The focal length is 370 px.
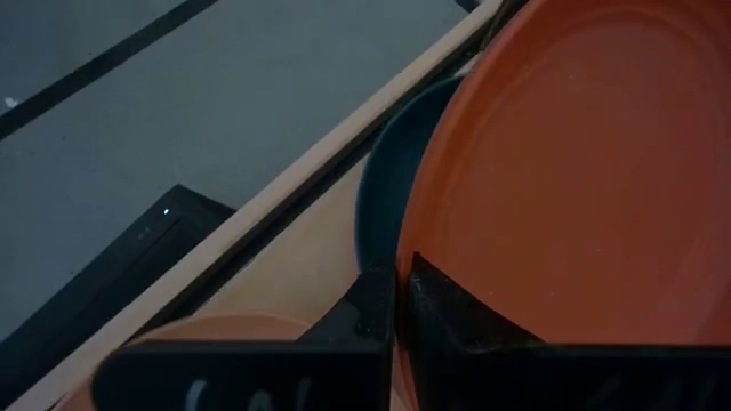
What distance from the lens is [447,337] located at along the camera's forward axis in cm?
6.3

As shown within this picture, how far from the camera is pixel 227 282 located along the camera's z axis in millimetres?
217

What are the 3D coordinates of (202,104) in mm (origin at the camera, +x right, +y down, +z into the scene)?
(-444, -281, 986)

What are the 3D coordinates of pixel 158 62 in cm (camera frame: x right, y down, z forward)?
(-58.1, -40.6, 101.3)

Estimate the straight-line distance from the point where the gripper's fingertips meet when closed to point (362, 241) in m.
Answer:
0.10

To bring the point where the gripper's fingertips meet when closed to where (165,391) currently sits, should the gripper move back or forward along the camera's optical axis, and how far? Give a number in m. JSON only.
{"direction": "back", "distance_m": 0.074}

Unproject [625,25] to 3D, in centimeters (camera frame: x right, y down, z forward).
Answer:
(8.4, -6.0, 11.9)

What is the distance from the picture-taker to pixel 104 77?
970mm

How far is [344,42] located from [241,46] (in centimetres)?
29.5

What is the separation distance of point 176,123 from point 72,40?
400 mm

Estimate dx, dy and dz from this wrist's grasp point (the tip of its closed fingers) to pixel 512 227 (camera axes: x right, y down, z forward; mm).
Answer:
(37, -13, 12)

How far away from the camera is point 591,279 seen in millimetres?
136

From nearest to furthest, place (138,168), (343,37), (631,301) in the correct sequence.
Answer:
(631,301)
(138,168)
(343,37)

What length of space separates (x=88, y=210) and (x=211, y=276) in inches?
33.56

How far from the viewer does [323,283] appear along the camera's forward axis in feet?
0.73

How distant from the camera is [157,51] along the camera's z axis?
1024 mm

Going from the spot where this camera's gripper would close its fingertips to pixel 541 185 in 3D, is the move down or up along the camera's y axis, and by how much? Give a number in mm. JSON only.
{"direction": "up", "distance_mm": 27}

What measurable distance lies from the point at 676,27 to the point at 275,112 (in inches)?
38.03

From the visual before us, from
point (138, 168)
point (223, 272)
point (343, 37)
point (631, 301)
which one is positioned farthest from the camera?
point (343, 37)

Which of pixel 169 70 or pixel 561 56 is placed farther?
pixel 169 70

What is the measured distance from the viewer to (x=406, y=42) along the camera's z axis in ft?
3.63

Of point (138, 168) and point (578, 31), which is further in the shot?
point (138, 168)

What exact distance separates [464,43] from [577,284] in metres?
0.23

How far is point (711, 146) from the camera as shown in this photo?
14.0cm

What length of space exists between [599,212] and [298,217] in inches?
6.44

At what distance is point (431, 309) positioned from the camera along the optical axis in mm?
72

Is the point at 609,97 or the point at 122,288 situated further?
the point at 122,288
